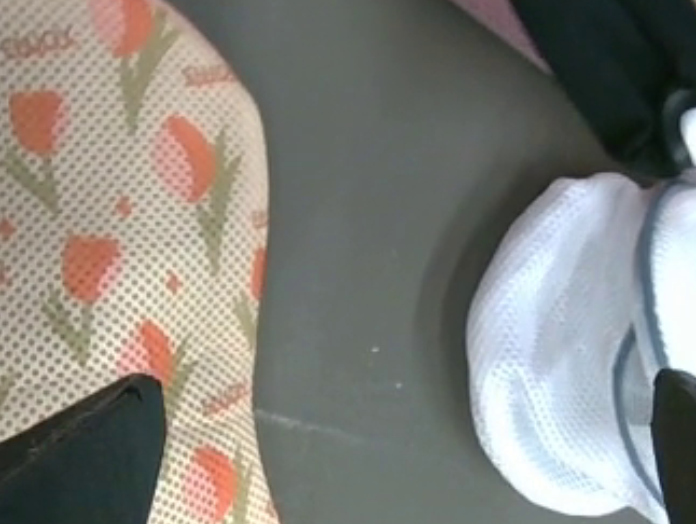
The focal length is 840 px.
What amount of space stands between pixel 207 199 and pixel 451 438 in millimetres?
180

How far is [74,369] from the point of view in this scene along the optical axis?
11.00 inches

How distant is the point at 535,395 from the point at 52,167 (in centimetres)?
21.9

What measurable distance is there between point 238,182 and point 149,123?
0.120 feet

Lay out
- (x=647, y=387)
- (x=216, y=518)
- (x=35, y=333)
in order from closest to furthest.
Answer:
1. (x=35, y=333)
2. (x=216, y=518)
3. (x=647, y=387)

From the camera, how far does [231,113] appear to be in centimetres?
31.0

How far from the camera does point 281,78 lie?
0.364 metres

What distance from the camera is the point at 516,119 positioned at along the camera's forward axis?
417mm

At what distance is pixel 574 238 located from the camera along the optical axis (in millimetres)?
380

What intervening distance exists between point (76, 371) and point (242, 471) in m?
0.074

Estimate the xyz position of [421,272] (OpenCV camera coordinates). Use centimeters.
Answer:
(3.5, 0.5, 39.6)

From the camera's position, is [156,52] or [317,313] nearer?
[156,52]

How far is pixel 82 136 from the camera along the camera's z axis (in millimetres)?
286

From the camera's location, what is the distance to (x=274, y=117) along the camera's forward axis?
1.191ft

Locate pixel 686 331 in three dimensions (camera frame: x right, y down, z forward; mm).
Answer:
(154, 31, 373)

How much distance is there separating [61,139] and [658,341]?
0.805 feet

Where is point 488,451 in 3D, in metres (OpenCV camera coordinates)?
(0.065, 0.088, 0.387)

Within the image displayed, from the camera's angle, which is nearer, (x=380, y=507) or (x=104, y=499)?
(x=104, y=499)

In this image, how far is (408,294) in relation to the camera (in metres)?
0.394

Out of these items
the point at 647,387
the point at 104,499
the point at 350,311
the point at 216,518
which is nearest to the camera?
the point at 104,499

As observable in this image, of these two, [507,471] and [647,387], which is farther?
[507,471]

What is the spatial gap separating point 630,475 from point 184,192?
22.8 centimetres

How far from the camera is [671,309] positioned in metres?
0.364
